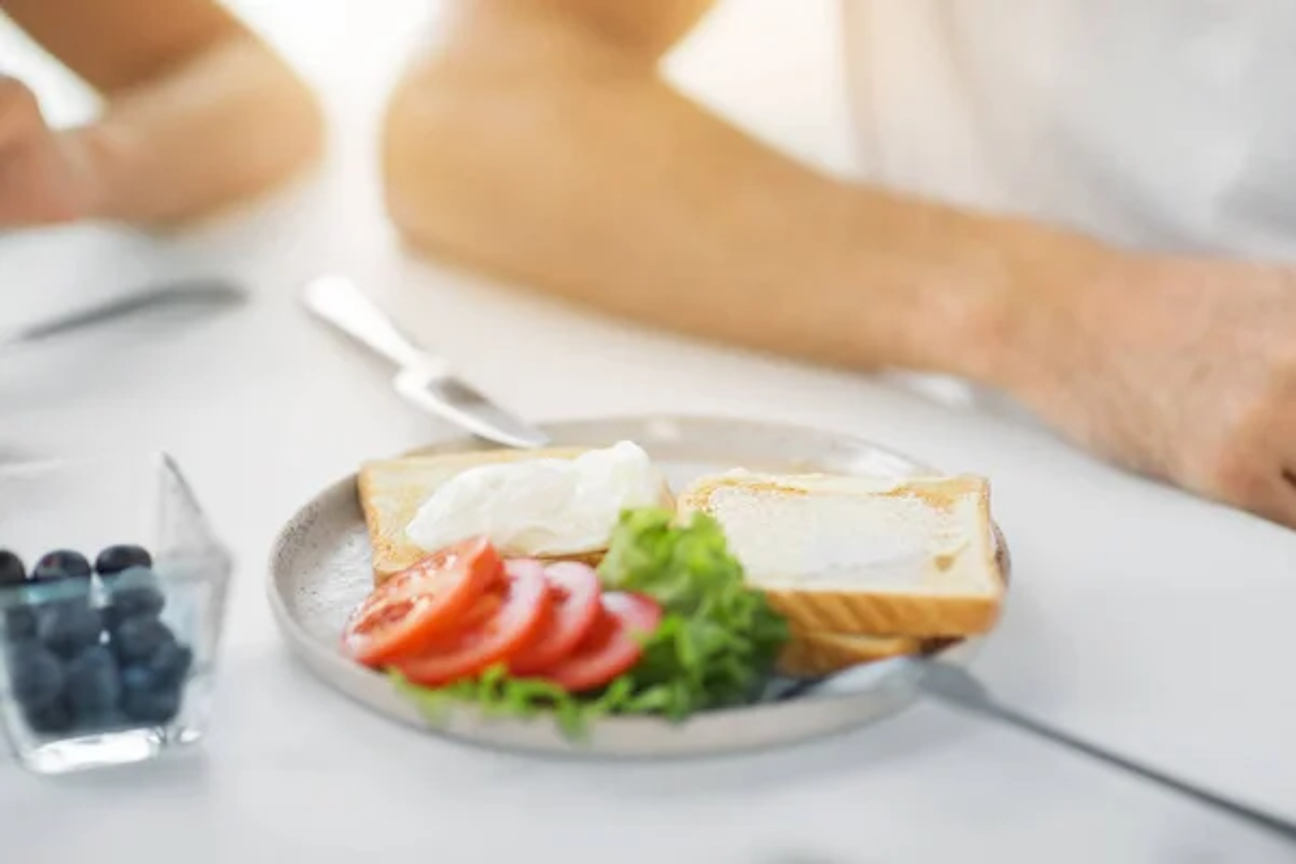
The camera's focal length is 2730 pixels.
1. Find which of the toasted bread slice at (860, 549) and the point at (709, 253) lies farther from the camera.
point at (709, 253)
2. the depth at the butter knife at (415, 366)? Report lengths in inches. Round it. Number only.
44
3. Checking: how far is the green lettuce leaf at (672, 659) from my camera right now? Report lengths in inches. Round it. Number only.
32
4. Could you figure out which of the point at (106, 104) and the tomato slice wedge at (420, 603) is farther away?
point at (106, 104)
5. From the camera's point of view, is the point at (1180, 31) more than 30 inches away?
Yes.
6. Range to the point at (983, 379)? Report lengths in inches. Round it. Number only.
44
